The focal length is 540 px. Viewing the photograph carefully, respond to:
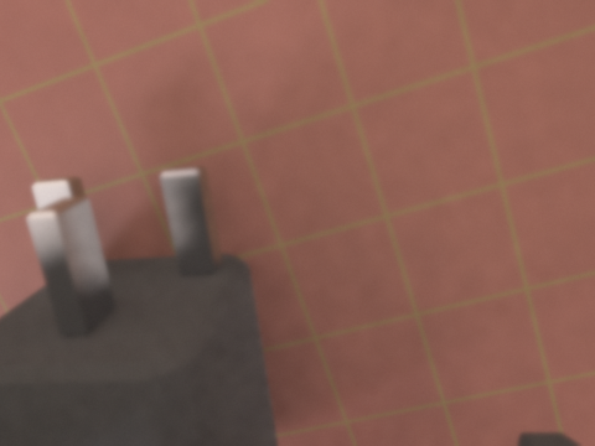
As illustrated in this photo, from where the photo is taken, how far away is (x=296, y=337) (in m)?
0.104

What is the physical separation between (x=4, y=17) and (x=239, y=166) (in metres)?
0.047

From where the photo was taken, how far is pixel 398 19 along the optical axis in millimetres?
83

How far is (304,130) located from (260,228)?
0.065 feet

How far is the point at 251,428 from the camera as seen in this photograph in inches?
3.49

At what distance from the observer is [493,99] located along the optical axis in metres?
0.085

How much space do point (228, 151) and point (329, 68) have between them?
0.022 m

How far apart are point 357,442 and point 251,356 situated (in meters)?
0.036

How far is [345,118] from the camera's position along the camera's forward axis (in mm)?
90

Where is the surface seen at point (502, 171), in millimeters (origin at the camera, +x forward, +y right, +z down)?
(88, 34, -9)

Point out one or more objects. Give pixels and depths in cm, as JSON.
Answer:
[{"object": "charger", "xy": [125, 348], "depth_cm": 7.0}]

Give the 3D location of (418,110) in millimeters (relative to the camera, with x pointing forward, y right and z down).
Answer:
(87, 20, -18)

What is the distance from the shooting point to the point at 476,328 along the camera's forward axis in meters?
0.098

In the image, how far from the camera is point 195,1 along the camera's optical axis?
0.287 feet

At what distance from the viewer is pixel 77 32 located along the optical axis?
0.302ft
